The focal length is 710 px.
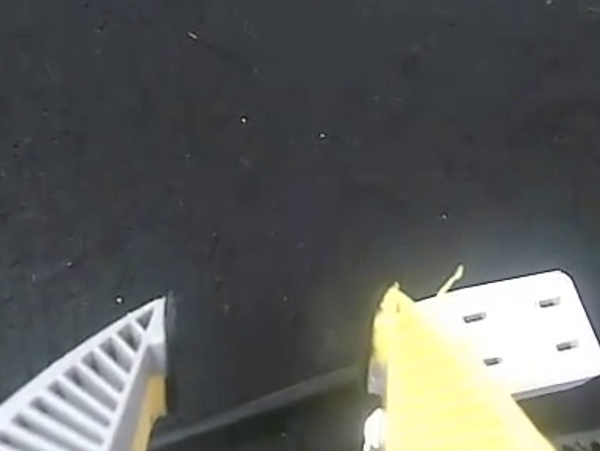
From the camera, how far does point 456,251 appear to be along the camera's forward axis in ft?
0.72

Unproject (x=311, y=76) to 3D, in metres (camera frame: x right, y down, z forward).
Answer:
(0.004, -0.051, 0.242)

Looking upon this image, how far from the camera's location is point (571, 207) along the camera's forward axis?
23.3 cm

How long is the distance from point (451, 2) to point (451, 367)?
20.1cm

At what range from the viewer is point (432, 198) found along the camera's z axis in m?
0.23

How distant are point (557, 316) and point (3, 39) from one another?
0.630 feet

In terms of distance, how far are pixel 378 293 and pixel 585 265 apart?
0.07m

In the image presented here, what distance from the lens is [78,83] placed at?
0.744 feet

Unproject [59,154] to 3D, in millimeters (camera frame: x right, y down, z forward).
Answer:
(-74, -22, 213)

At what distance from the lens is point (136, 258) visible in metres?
0.20

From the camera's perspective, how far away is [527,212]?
23.0 centimetres

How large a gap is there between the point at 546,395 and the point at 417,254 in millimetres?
51

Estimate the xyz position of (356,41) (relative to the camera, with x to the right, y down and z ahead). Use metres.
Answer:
(0.020, -0.066, 0.253)

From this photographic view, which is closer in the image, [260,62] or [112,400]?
[112,400]

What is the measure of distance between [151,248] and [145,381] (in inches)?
3.95

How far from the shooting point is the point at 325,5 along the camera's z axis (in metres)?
0.26

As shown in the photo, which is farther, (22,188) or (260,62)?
(260,62)

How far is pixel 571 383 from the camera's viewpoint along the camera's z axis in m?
0.19

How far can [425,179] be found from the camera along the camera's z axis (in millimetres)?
229

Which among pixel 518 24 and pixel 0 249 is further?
pixel 518 24

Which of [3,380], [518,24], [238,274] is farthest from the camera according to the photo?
[518,24]

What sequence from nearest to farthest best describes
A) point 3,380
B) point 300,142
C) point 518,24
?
1. point 3,380
2. point 300,142
3. point 518,24
